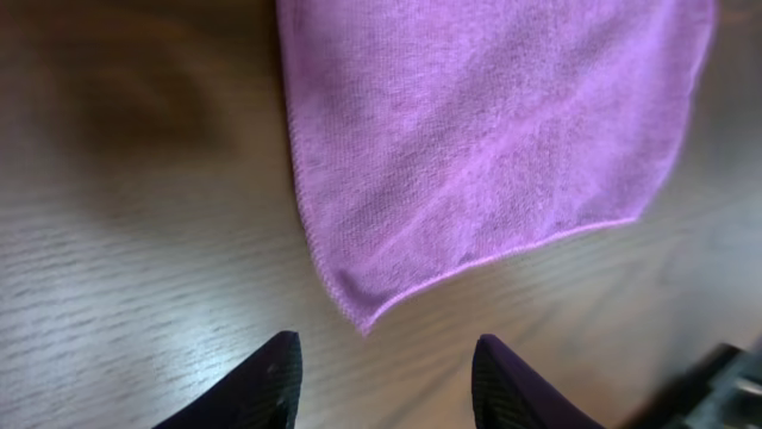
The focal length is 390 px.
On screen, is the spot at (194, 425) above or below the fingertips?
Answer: below
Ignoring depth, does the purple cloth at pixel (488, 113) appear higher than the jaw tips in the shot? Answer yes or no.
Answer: yes
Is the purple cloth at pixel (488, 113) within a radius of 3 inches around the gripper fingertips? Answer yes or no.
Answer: no
